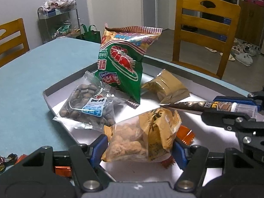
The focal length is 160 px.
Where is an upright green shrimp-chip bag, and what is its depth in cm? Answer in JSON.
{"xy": [121, 68], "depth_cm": 22.6}
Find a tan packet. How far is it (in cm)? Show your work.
Location: (166, 86)
Edges: (158, 98), (177, 78)
Apparent span = √((177 - 158)² + (98 - 78)²) = 28 px
Actual span ≈ 4.2 cm
Distance = focal length · actual span / apparent span = 160 · 4.2 / 28 = 24.0 cm
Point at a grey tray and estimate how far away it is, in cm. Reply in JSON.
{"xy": [48, 95], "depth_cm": 23.6}
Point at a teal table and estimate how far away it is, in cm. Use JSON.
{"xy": [16, 94], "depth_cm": 29.7}
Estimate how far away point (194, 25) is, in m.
0.901
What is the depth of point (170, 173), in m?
0.157
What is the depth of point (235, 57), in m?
1.995
